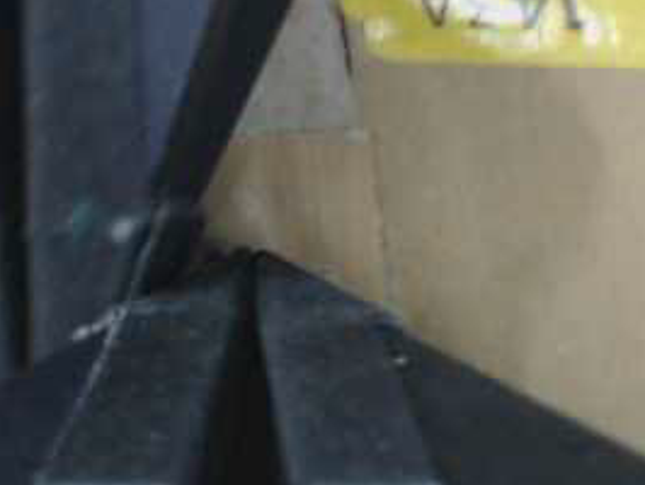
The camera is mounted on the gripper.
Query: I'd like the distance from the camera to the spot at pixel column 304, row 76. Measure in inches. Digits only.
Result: 7
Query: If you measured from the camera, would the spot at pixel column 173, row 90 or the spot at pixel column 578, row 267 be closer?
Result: spot at pixel column 173, row 90
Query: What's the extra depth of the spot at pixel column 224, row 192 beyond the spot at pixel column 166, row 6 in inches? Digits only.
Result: 3
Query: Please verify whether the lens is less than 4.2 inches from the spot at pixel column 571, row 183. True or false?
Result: false
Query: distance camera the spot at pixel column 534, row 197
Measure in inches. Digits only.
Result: 7
